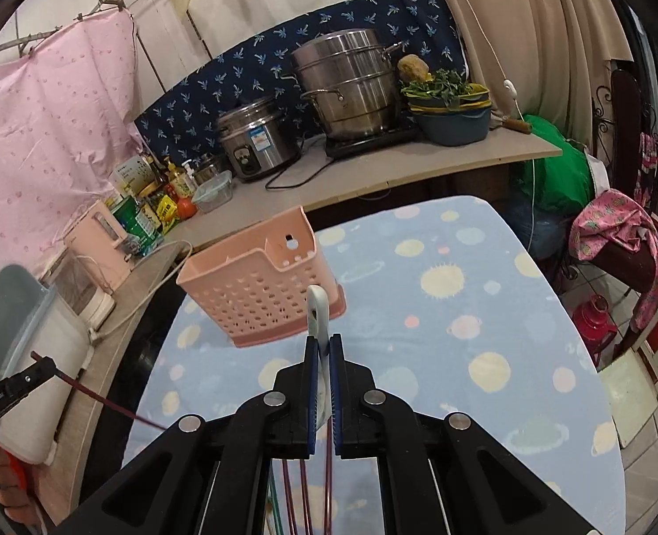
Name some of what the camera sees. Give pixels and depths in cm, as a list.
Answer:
- white ceramic spoon [319,312]: 11.4 cm

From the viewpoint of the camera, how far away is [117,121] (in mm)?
797

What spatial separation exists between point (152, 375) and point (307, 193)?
0.540 meters

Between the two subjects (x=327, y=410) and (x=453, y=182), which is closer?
(x=327, y=410)

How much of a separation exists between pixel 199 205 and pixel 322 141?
53.7 cm

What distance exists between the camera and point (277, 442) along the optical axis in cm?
6.0

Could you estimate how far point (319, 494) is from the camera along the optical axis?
203mm

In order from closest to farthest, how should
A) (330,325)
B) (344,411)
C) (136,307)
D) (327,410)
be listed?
(344,411), (327,410), (330,325), (136,307)

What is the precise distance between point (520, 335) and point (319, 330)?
0.265 metres

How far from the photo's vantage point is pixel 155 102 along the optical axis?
88.6cm

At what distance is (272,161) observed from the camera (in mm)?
845

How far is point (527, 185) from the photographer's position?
66.7 cm

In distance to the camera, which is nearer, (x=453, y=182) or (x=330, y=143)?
(x=453, y=182)

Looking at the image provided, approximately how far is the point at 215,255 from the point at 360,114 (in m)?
0.556

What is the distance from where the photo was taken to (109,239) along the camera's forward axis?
0.621 m

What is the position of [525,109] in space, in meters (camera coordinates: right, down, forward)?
(0.806, -0.655, 0.757)

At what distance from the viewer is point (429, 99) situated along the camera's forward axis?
53.3 cm

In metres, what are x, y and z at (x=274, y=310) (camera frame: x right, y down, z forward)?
(-0.072, 0.057, 0.355)
